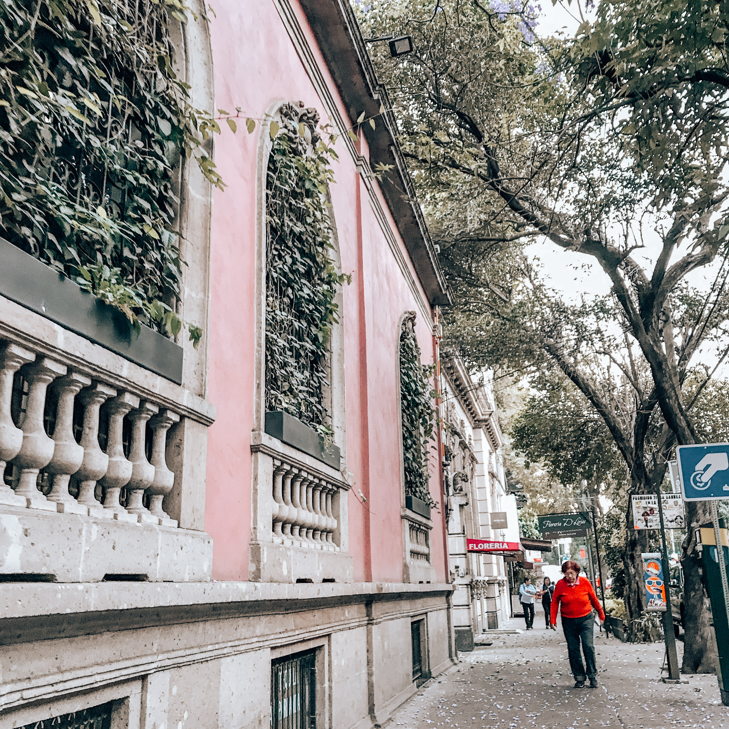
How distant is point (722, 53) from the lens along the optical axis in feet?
18.8

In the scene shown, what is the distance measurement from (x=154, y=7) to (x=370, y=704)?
6.62 metres

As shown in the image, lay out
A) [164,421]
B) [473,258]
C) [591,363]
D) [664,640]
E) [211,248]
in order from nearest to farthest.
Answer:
[164,421] → [211,248] → [664,640] → [473,258] → [591,363]

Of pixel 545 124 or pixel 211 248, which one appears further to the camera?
pixel 545 124

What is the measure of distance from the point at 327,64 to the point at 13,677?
746cm

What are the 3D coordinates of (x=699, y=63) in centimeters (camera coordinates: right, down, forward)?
(252, -227, 527)

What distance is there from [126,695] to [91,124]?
2.74 metres

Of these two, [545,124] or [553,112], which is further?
[545,124]

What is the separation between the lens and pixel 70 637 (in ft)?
9.17

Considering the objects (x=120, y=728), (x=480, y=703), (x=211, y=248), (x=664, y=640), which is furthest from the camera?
(x=664, y=640)

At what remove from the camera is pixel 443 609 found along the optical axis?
1291 cm

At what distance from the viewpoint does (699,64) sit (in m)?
5.27

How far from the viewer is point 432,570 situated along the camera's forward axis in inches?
480

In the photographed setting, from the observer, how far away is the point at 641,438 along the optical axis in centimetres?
1608

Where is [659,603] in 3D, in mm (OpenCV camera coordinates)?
(4460, 3611, 10570)

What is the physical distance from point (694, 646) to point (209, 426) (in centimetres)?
956

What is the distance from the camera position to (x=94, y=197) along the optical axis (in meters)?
3.69

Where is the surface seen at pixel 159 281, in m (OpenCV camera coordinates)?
(-1.15, -0.47, 3.94)

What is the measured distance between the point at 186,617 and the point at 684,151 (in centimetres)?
592

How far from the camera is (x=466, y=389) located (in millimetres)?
18734

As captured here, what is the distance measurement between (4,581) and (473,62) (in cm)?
1180

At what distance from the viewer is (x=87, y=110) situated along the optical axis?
140 inches
